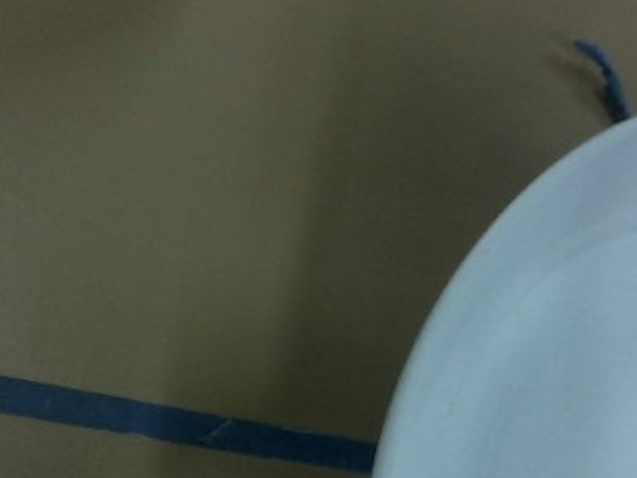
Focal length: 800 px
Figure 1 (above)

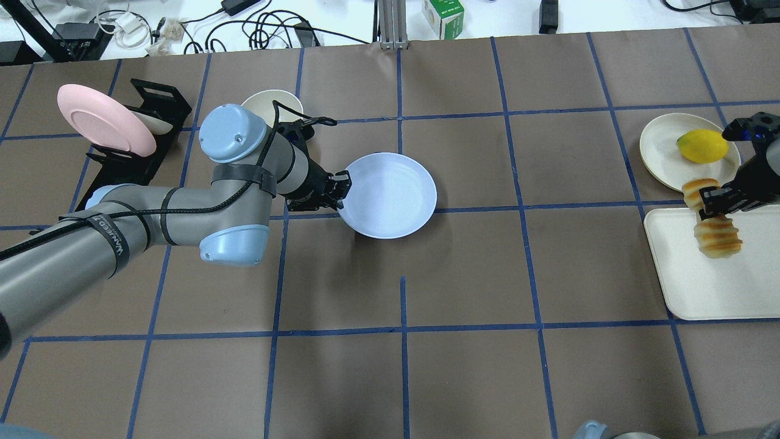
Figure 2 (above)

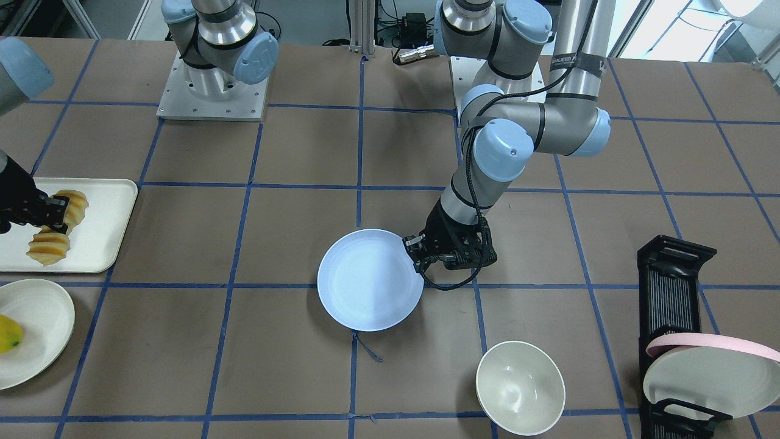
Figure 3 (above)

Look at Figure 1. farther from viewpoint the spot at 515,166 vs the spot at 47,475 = the spot at 515,166
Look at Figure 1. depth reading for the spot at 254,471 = 23.6 cm
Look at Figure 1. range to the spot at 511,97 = 26.5 cm
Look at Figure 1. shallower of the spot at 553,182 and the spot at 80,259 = the spot at 553,182
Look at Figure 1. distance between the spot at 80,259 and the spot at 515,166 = 14.0 cm
